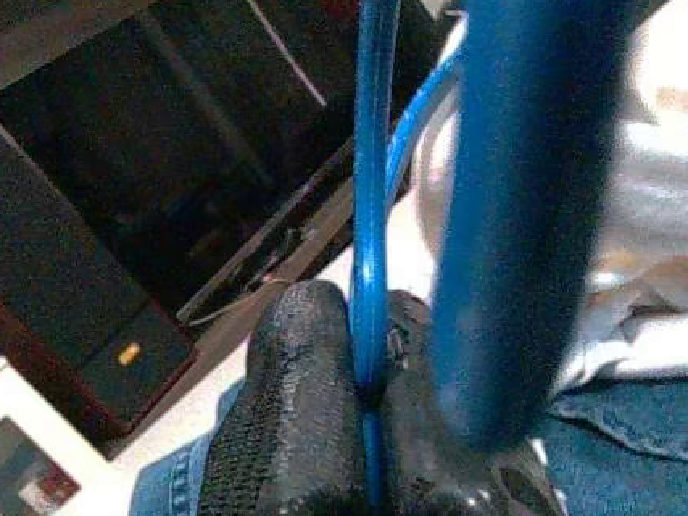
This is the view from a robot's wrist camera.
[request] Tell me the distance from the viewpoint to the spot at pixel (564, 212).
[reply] approximately 63 millimetres
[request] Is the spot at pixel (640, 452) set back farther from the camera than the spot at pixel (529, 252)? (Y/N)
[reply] Y
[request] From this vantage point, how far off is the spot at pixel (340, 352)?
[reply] approximately 76 millimetres
